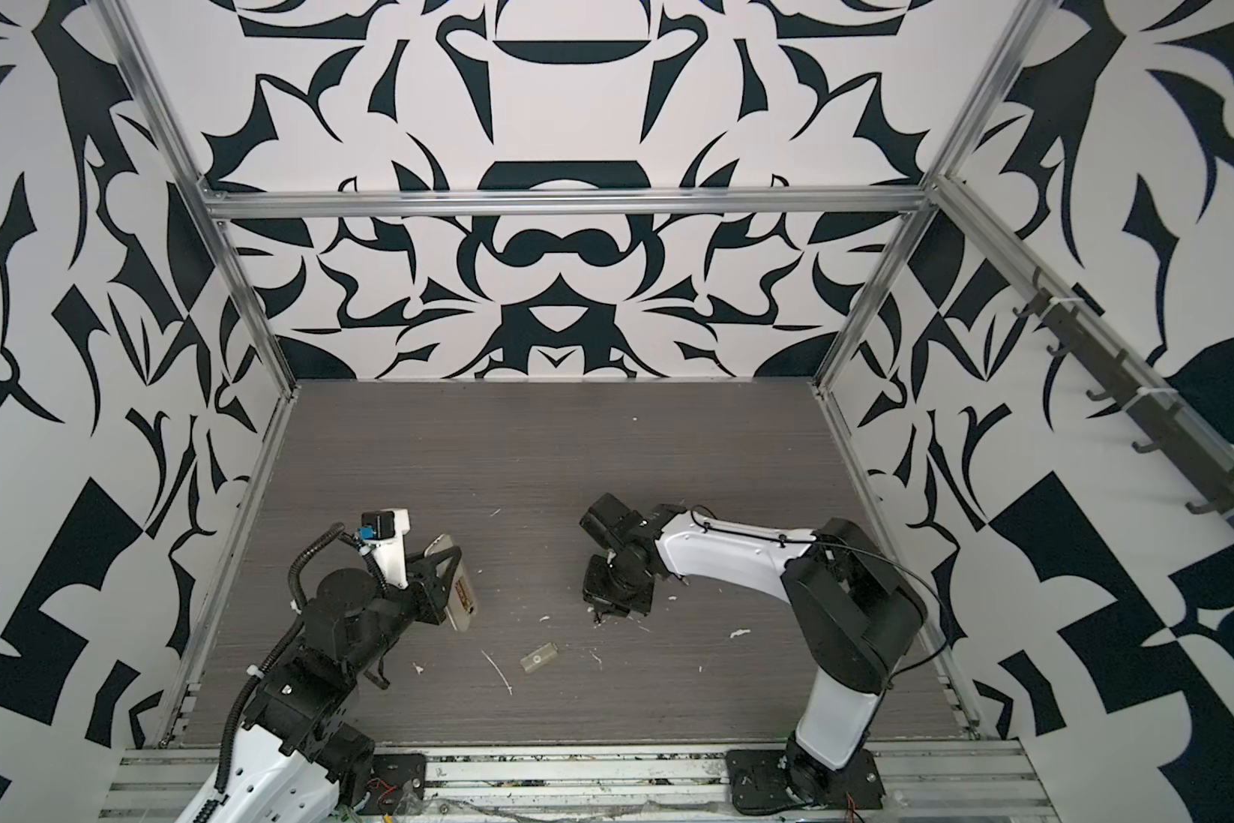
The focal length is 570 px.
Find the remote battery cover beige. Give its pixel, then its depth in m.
(548, 652), 0.866 m
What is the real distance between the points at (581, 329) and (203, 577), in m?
0.835
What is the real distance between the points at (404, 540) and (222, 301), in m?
0.688
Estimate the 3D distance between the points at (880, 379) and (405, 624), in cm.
98.3
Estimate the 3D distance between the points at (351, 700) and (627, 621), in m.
0.468
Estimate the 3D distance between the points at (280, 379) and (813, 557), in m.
1.092
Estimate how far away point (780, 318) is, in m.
1.160
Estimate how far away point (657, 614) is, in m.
0.907
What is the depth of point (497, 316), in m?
1.142
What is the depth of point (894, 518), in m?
1.058
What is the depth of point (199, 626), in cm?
94.2
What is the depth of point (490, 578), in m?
0.950
